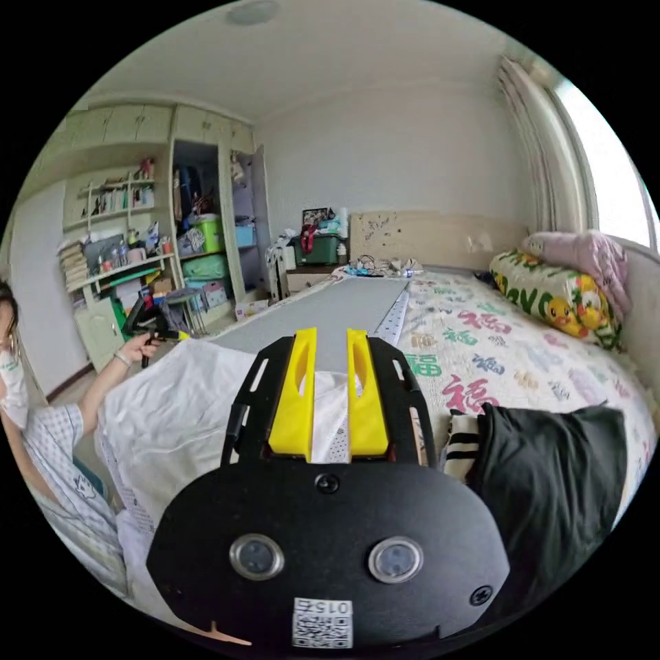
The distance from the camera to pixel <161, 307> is 5 feet.
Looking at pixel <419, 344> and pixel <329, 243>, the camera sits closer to pixel <419, 344>.
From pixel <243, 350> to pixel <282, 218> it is 8 feet.
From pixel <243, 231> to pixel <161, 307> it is 5 feet.
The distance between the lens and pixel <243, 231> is 8 feet.
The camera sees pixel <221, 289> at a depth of 8 feet.
